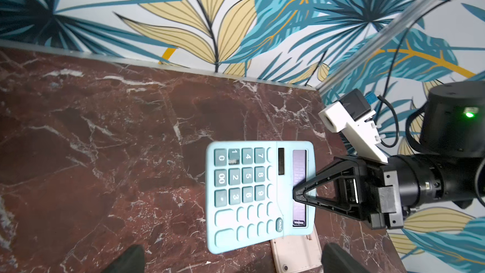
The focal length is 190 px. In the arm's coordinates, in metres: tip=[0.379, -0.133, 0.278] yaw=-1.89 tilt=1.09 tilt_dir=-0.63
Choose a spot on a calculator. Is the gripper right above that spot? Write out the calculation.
Calculator: pixel (254, 172)
Going straight down, the gripper lands at: (149, 261)
Error right in the image ~ 0.074 m
Error up in the image ~ 0.085 m
Image right, in the arm's axes = (cos(yaw), sin(yaw)) = (cos(-1.89), sin(-1.89)) = (-0.314, -0.949)
Image up, in the arm's axes = (-sin(yaw), cos(yaw)) = (0.949, -0.314)
Move = error right * image right + error up * image up = 0.074 * (-0.314, -0.949) + 0.085 * (0.949, -0.314) = (0.057, -0.097) m
New position = tip + move = (0.379, -0.133) + (0.057, -0.097) = (0.436, -0.230) m
Length of the move = sqrt(0.057**2 + (-0.097)**2) = 0.113 m
Lined up (within 0.02 m)? 0.113 >= 0.02, so no
